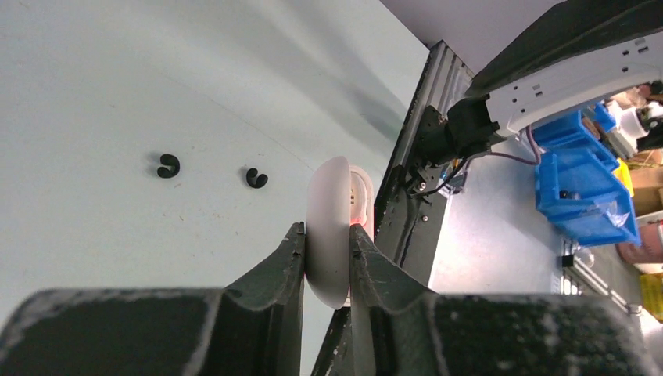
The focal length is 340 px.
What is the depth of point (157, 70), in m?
0.40
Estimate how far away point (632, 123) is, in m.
1.08
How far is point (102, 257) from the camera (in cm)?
31.8
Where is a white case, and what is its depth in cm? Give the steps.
Pixel: (328, 236)
Edge pixels: (337, 309), (340, 157)
Span in the image = sqrt((340 - 337)**2 + (309 - 157)**2) = 152 px
Real span ~ 6.4 cm
Depth = focal length * real span / span in the image = 340 * 6.4 / 152 = 14.3 cm
